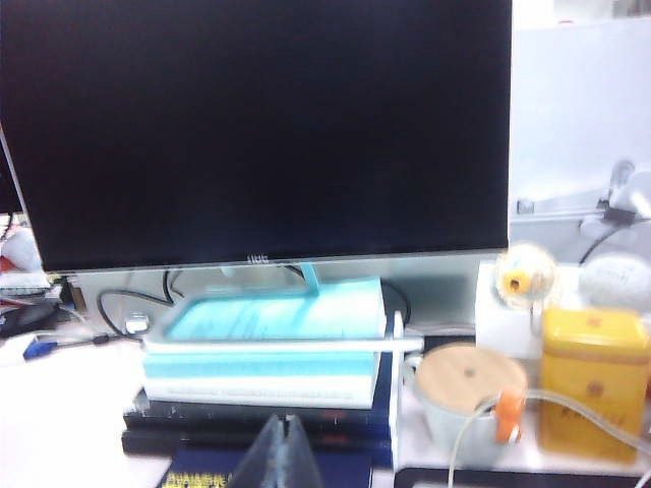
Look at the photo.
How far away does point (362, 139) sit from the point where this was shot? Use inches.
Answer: 18.1in
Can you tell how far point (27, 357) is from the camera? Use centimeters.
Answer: 71.8cm
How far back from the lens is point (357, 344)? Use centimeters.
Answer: 48.1cm
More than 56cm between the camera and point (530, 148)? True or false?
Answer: True
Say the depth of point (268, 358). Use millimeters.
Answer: 486mm
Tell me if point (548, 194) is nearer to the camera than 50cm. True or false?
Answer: False
